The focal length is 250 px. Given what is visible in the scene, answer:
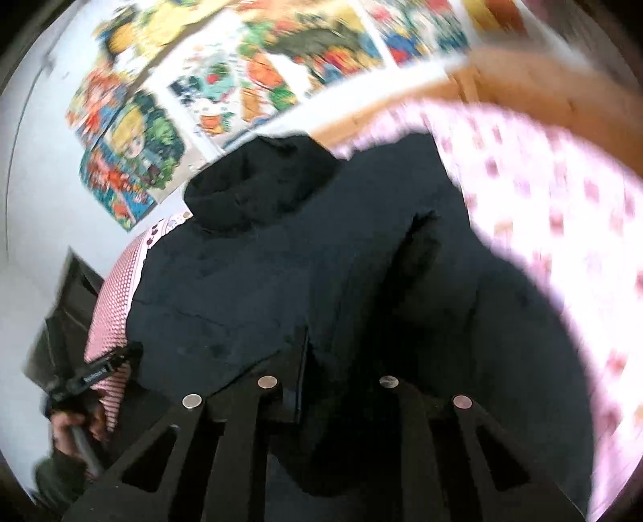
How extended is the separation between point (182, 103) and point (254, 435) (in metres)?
0.78

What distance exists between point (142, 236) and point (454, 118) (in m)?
0.65

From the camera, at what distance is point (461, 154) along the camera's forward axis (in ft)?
0.80

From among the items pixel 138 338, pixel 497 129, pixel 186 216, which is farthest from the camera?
pixel 186 216

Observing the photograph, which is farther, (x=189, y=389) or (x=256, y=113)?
(x=256, y=113)

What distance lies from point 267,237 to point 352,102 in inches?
19.94

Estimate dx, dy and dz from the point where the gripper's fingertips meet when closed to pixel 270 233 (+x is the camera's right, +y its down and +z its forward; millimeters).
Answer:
(-64, -81, 162)

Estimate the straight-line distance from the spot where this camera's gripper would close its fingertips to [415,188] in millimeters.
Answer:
170

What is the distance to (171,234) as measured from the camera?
393 millimetres

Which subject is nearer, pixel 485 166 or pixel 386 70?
pixel 485 166

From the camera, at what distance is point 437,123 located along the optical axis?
0.30 meters

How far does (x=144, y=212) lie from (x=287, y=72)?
0.68 metres

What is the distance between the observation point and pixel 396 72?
1.579 ft

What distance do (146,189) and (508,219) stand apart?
94.2 cm

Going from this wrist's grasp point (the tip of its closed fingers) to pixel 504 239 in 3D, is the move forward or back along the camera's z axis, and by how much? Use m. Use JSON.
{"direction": "forward", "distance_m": 0.032}

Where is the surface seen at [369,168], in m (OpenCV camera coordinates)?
(0.054, -0.117, 0.265)

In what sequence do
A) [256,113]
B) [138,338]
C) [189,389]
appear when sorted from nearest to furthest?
[189,389] → [138,338] → [256,113]

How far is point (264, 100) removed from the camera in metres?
0.53

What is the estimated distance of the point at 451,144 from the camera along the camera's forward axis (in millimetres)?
261

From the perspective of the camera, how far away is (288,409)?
0.07 meters

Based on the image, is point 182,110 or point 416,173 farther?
point 182,110

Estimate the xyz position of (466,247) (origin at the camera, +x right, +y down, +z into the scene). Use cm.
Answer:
(10.3, -1.6, 15.6)

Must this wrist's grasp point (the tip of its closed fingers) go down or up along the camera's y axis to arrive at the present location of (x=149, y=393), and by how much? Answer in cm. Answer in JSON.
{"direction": "down", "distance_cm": 11.9}

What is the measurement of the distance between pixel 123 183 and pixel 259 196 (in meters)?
0.72

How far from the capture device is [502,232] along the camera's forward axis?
0.17 meters

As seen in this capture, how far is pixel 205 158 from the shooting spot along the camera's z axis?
627mm

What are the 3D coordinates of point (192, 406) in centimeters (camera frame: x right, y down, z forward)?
(-4.2, 4.4, 6.3)
